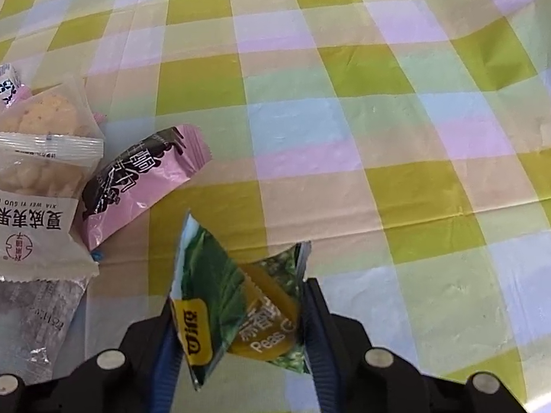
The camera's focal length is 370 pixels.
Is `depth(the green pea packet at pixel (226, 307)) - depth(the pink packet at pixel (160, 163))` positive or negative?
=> Negative
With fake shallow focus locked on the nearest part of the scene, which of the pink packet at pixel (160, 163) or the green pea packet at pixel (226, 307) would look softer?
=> The pink packet
